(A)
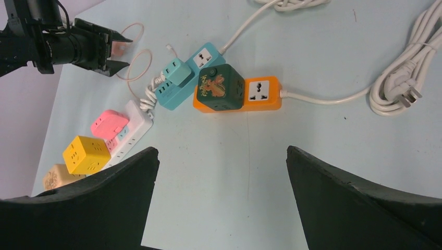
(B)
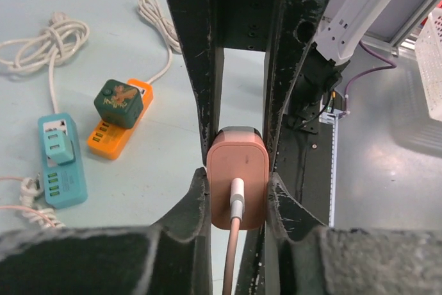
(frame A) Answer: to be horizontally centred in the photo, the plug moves left.
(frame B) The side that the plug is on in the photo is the left.
